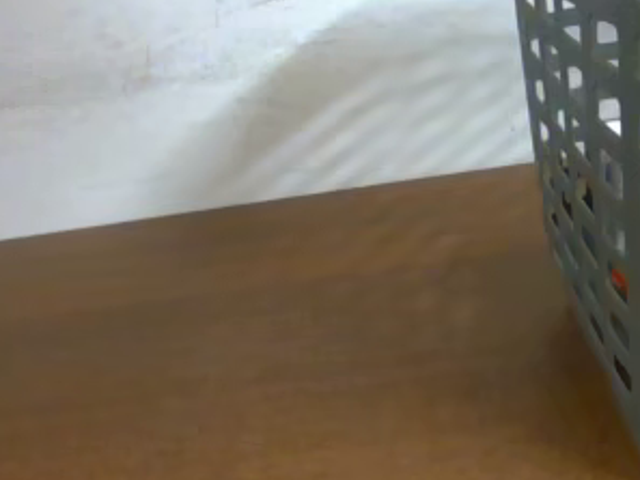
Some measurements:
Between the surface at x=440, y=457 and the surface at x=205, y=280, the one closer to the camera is the surface at x=440, y=457.
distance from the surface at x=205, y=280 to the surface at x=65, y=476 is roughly 19.5 cm
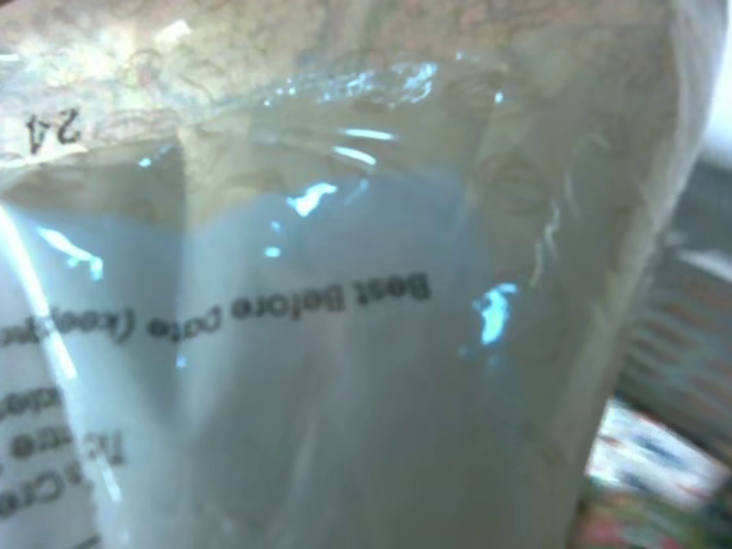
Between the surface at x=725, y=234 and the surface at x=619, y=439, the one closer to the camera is the surface at x=725, y=234.
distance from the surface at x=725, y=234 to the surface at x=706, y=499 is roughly 18.4 cm
